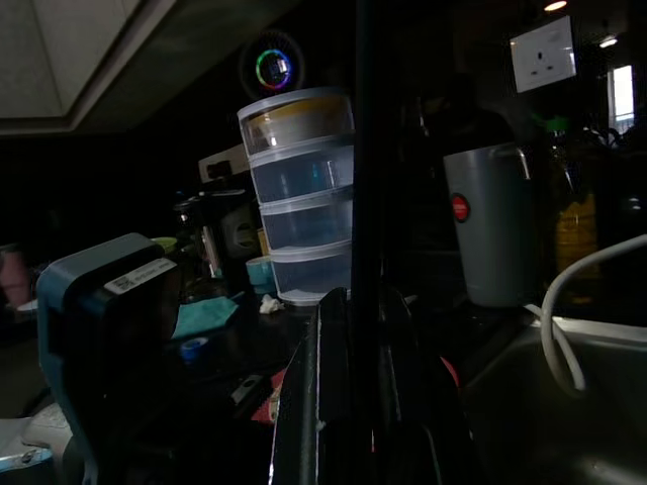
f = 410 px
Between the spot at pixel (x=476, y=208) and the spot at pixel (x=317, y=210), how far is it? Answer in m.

Approximately 0.295m.

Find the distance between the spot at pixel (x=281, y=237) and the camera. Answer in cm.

I'd estimate 79.0cm.

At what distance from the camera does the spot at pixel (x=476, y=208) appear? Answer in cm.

Close to 56.8cm.

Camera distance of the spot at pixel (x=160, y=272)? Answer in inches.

It's 7.0in away.

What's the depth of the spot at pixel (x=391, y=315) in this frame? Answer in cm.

It's roughly 8.3cm from the lens.

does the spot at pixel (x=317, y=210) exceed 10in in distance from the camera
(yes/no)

Yes.

